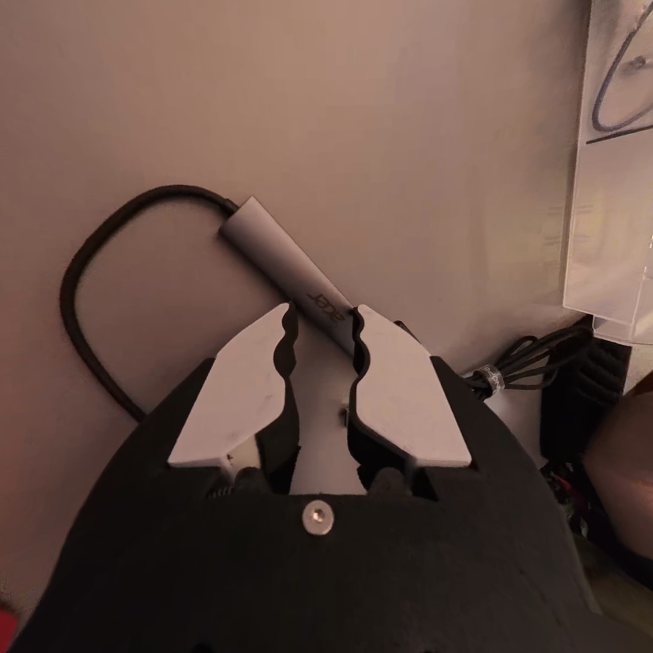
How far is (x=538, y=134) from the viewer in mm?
185

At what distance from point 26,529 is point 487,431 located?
0.633 feet

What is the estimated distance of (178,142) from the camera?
108mm

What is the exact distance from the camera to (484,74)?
0.511 feet

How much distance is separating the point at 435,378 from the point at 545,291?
0.225m

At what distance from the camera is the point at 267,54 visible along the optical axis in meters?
0.112

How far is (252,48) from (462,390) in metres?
0.150

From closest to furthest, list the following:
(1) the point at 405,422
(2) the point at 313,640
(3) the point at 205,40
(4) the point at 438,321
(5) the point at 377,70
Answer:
(2) the point at 313,640
(1) the point at 405,422
(3) the point at 205,40
(5) the point at 377,70
(4) the point at 438,321

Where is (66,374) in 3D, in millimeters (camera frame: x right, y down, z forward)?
(-107, 20, 113)

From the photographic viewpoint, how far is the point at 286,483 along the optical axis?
176mm

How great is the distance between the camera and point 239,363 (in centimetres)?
9.1

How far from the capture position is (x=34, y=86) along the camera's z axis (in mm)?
88

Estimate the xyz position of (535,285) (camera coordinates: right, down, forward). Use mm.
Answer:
(175, -35, 230)

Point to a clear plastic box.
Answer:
(618, 212)

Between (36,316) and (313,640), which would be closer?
(313,640)

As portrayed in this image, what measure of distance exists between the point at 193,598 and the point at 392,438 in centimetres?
4.6

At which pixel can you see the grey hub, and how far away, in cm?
(272, 261), 12.6 cm

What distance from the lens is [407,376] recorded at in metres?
0.085

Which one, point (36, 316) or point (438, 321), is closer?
point (36, 316)
